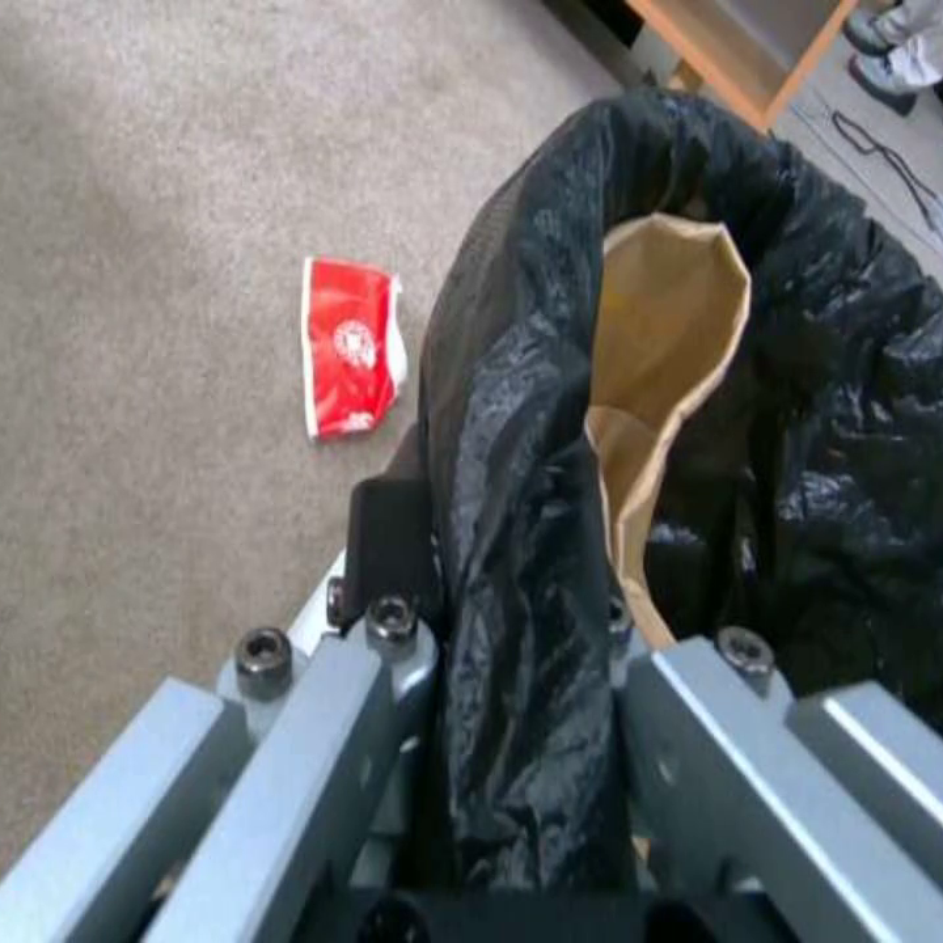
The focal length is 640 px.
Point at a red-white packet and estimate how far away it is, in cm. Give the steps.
Position in the image: (349, 347)
Endpoints: (303, 349), (403, 344)
Size in pixels = √((403 − 303)² + (349 − 344)²) = 100 px
Real size ≈ 9.5 cm
Distance from the camera = focal length × real size / size in pixels = 640 × 9.5 / 100 = 60.8 cm
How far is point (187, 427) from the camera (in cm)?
53.5
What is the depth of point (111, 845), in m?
0.063
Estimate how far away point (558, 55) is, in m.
1.193
